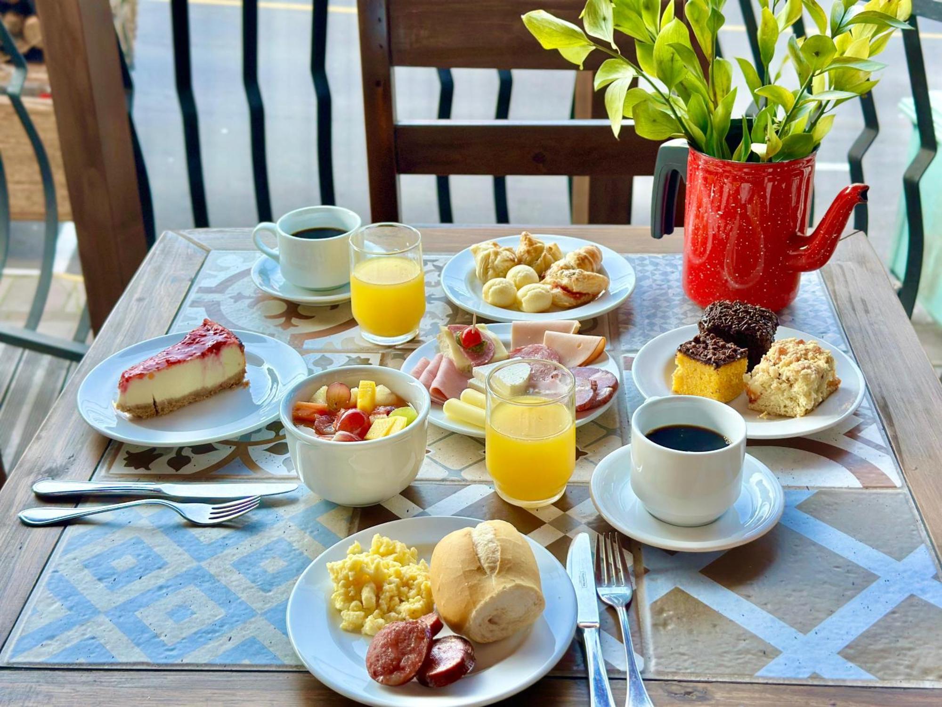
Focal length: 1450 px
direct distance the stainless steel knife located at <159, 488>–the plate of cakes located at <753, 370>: 51cm
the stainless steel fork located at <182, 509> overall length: 19cm
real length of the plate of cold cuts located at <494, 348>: 19cm
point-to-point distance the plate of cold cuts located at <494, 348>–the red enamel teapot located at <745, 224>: 27cm
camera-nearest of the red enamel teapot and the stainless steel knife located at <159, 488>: The stainless steel knife
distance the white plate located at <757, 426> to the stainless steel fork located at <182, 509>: 48cm
